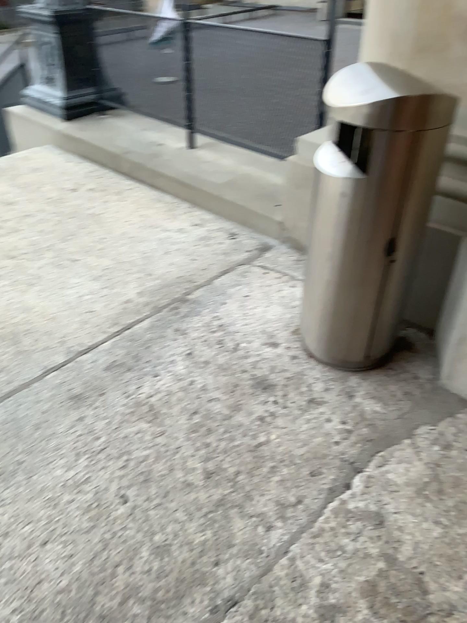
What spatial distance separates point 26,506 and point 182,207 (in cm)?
214

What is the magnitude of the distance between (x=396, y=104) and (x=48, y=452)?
153cm

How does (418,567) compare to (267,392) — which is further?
(267,392)

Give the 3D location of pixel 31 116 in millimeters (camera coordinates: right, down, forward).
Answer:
(-1743, -1630, 4473)

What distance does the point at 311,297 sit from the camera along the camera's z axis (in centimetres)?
202

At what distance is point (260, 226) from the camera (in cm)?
294

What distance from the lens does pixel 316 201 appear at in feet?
6.33

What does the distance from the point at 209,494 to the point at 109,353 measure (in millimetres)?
791

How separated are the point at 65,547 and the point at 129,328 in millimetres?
998

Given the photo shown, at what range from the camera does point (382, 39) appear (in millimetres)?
2193

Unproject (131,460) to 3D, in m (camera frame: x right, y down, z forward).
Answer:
(-0.33, 0.51, 1.70)

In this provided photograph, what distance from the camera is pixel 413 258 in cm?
182

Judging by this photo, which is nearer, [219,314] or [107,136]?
[219,314]

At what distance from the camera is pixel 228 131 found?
3.40 metres

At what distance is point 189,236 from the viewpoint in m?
2.96

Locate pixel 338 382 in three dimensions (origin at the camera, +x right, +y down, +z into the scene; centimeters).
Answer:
(41, 30, 200)

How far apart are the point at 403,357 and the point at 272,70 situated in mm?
1838

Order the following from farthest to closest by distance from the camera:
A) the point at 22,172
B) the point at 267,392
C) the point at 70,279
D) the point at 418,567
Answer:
the point at 22,172, the point at 70,279, the point at 267,392, the point at 418,567

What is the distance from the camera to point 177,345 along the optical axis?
7.13ft

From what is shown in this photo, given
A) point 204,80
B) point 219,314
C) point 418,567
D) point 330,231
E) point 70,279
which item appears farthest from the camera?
point 204,80

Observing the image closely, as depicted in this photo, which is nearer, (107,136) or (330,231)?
(330,231)

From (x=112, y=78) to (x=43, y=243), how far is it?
1.88m

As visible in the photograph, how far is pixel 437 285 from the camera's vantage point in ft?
6.80
